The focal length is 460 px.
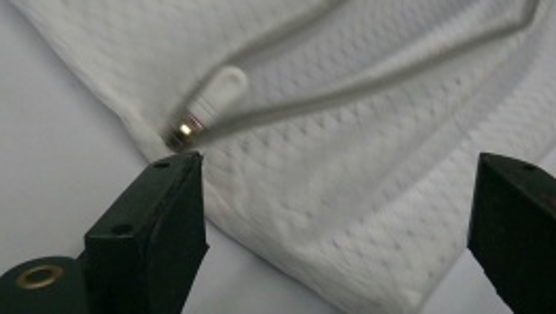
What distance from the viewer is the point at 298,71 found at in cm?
16.6

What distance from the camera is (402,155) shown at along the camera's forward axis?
158 mm

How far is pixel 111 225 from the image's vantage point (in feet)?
0.237

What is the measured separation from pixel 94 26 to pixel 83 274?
0.382 ft

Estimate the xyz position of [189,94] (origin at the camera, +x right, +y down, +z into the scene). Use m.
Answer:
(-0.028, -0.020, 0.149)

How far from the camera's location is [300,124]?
0.155m

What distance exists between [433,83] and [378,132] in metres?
0.037

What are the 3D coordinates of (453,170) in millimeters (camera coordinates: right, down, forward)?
(62, 5, 160)

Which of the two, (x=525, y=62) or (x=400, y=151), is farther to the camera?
(x=525, y=62)

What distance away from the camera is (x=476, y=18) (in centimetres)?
20.7

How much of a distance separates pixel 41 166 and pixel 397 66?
129 millimetres

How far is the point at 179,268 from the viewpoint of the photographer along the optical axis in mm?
82

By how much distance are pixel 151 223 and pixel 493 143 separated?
0.140 m

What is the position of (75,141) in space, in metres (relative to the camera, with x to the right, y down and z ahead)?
(-0.059, -0.005, 0.137)

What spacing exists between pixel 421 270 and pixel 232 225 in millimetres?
58

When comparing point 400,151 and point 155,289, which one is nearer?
point 155,289

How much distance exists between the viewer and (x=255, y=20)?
0.176 meters

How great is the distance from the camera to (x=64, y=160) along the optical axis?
0.133 m

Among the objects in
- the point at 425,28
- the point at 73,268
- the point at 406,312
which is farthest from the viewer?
the point at 425,28

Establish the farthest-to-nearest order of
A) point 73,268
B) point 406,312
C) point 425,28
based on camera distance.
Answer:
point 425,28 > point 406,312 > point 73,268

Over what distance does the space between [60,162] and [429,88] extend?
0.132 meters

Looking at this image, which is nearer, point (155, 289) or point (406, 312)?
point (155, 289)

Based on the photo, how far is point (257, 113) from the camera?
153 millimetres
